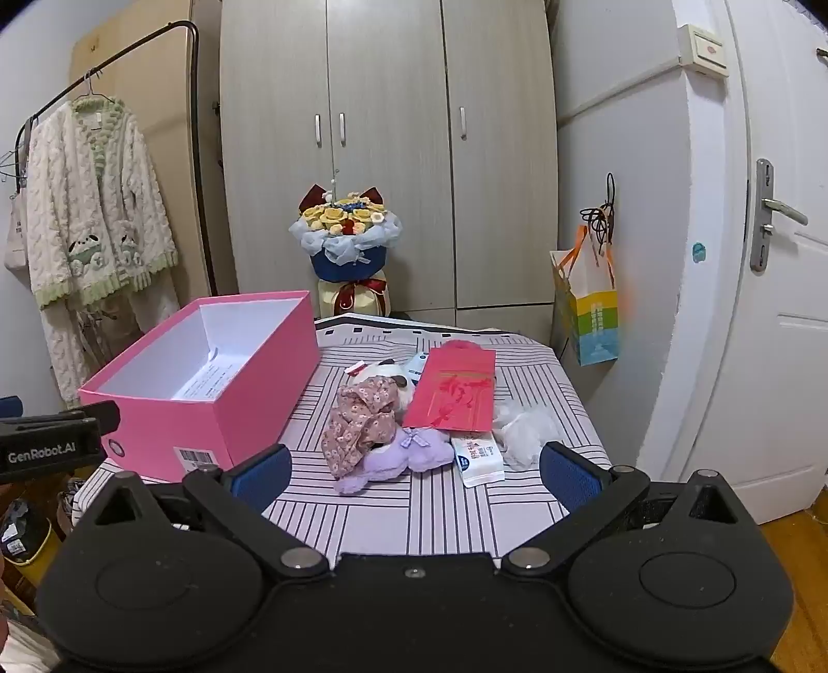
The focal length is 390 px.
| nearer item, the red envelope vs the floral pink cloth | the floral pink cloth |
| the floral pink cloth measured length | 10.0 centimeters |
| d(the red envelope at column 455, row 389, the floral pink cloth at column 360, row 421) | 14.2 centimeters |
